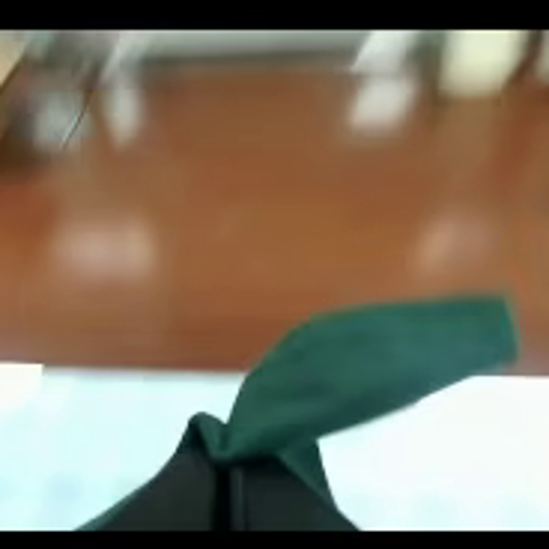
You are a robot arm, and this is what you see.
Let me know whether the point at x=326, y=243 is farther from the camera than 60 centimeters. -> yep
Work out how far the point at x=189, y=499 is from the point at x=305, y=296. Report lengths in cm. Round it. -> 82
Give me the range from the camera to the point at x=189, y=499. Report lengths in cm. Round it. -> 14
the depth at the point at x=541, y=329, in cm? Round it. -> 90
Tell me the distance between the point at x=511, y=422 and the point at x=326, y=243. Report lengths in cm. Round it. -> 38
